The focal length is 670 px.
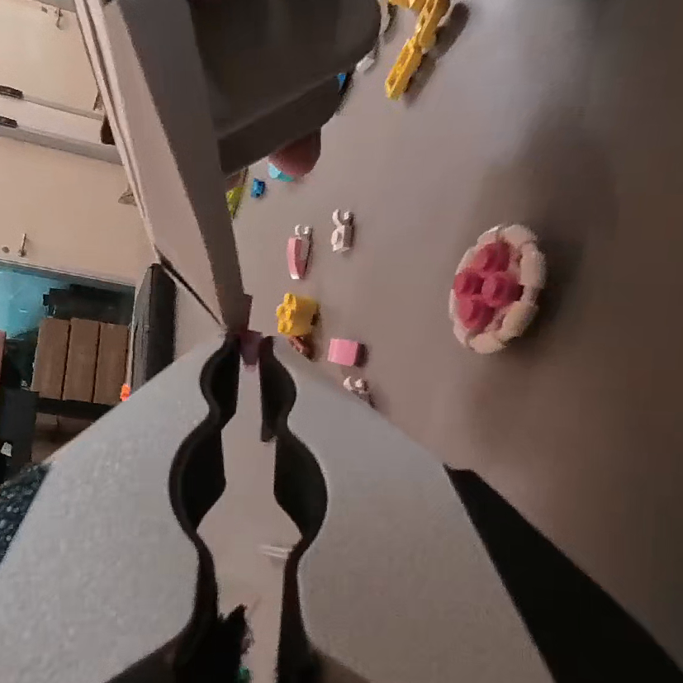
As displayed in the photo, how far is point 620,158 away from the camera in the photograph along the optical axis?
14.3cm

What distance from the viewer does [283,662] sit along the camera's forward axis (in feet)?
0.747

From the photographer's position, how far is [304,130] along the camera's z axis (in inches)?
7.06

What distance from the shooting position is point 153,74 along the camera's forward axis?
12.5cm

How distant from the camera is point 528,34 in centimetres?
17.7

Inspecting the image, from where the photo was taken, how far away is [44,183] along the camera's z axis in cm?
429.0

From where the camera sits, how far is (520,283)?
5.84 inches

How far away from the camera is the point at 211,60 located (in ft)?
0.453

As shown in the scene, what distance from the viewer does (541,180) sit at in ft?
0.531
